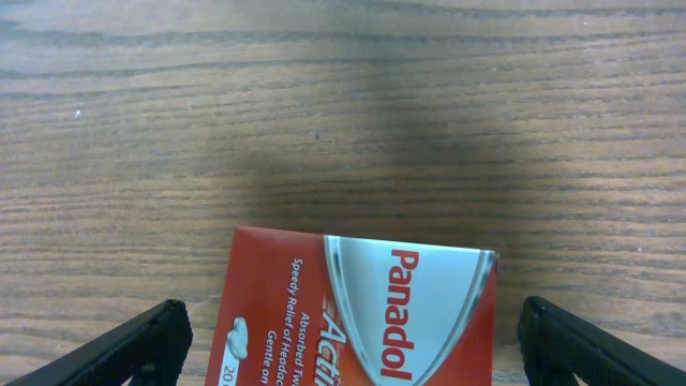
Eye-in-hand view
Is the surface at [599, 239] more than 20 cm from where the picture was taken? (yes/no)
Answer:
No.
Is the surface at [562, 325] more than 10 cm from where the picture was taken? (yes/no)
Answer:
No.
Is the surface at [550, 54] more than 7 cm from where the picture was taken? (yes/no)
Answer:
Yes.
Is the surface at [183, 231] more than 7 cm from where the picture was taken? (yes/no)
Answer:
Yes.
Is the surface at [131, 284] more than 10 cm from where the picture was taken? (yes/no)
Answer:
Yes.
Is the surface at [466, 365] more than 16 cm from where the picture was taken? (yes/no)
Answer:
No.
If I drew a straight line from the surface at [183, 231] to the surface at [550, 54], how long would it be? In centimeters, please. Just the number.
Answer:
18.0
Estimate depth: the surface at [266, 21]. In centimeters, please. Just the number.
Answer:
17.9
